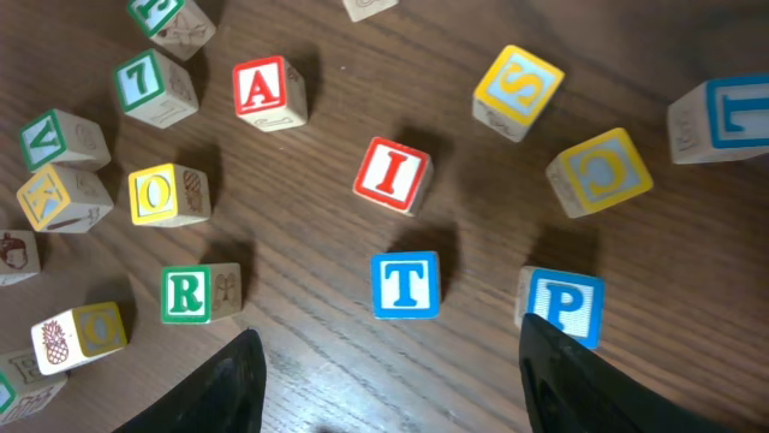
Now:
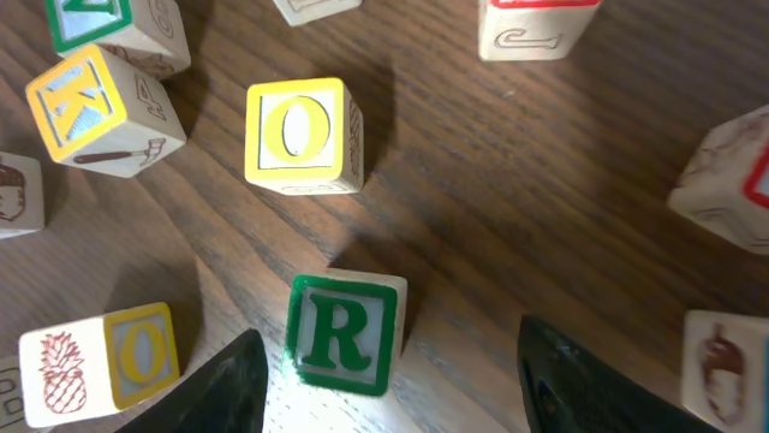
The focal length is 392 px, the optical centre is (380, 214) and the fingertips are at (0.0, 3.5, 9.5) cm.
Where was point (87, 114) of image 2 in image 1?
[49, 202]
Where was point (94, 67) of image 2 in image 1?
[50, 176]
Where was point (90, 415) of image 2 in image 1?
[72, 363]
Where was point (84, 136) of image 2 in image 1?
[50, 214]
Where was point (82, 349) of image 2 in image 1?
[63, 328]
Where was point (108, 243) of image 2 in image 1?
[79, 274]
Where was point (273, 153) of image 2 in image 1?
[144, 207]
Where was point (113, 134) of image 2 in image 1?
[65, 210]
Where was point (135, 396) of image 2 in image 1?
[96, 351]
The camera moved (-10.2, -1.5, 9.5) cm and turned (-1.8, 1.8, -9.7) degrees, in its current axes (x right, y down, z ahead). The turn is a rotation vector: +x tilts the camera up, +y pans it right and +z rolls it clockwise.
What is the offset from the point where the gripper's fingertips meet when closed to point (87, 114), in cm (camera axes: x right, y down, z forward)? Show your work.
In image 1: (49, 202)
Lens distortion: too large to triangulate
Estimated depth: about 12.3 cm
Right of the camera: about -9.4 cm
Down from the camera: about -3.2 cm
From the fingertips = (right, down, depth) - fingertips = (-9.4, -3.2, 12.3) - (0.0, 3.5, 9.5) = (-9.4, -6.7, 2.8) cm
Would the fingertips close on that exact spot? no
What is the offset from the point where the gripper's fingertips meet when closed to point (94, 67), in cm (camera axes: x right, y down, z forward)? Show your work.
In image 1: (50, 176)
Lens distortion: too large to triangulate
Estimated depth: about 12.4 cm
Right of the camera: about -9.2 cm
Down from the camera: about -4.7 cm
From the fingertips = (right, down, depth) - fingertips = (-9.2, -4.7, 12.4) - (0.0, 3.5, 9.5) = (-9.2, -8.2, 2.9) cm
Would the fingertips close on that exact spot? no
